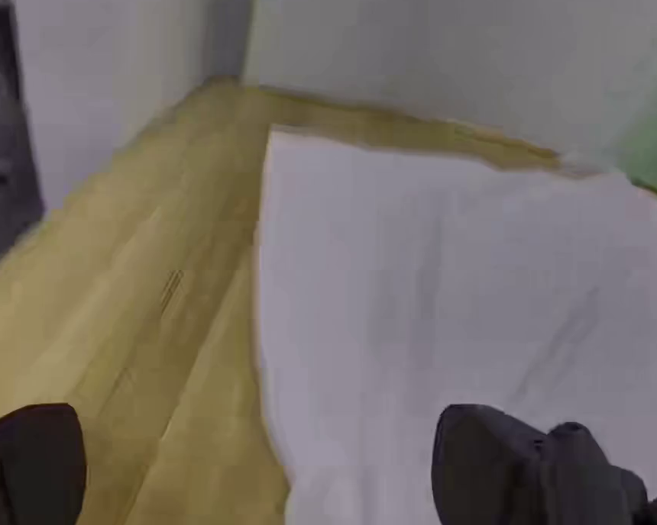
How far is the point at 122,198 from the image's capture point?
0.370m

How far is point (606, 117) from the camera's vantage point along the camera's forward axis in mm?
613

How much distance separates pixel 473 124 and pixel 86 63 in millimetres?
553

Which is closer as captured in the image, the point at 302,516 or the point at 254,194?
the point at 302,516

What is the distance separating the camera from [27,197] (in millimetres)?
1397

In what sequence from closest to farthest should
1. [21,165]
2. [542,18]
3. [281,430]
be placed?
[281,430] < [542,18] < [21,165]

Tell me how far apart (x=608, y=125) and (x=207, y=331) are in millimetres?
705

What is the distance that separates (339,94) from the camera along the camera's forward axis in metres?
0.630

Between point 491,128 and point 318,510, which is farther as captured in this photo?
point 491,128

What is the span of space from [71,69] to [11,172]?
1.499m

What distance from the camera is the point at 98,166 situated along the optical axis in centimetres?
45.3

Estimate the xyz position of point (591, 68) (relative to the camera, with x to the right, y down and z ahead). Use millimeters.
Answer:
(433, -293, 574)

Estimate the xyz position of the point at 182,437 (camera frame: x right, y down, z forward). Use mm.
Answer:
(-78, 100, 221)

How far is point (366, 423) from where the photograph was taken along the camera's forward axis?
0.835 feet

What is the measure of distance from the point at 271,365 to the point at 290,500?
0.089m

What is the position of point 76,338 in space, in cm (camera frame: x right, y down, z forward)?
(-16.2, 5.3, 24.9)

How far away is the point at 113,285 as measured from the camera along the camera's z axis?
29.0cm

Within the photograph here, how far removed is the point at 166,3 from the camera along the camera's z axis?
417 millimetres

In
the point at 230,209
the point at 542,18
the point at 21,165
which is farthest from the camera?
the point at 21,165

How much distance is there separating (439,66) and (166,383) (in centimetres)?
57.4

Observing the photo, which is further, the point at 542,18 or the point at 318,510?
the point at 542,18

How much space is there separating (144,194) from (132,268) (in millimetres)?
105

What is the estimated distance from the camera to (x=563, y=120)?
62.4cm
